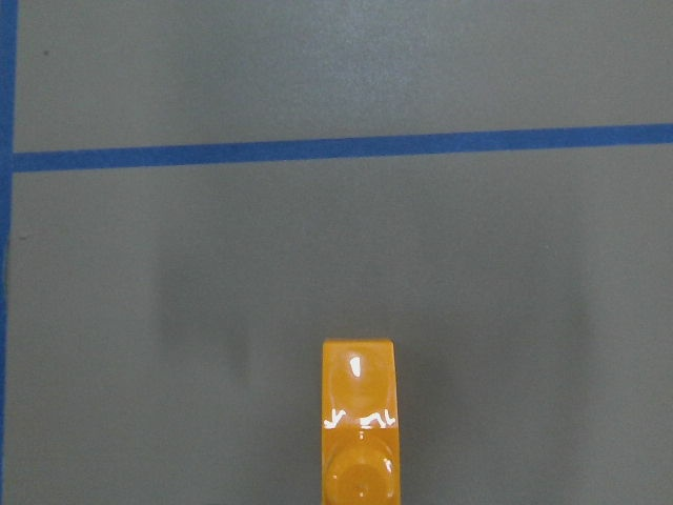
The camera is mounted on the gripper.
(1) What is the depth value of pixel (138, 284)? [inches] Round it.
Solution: 9 in
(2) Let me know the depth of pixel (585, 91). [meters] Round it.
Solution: 0.24 m
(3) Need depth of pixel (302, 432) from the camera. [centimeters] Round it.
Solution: 23 cm
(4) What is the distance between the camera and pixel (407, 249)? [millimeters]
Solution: 236 mm
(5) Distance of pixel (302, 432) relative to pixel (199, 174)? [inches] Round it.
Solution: 5 in
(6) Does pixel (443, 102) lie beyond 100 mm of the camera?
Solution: yes
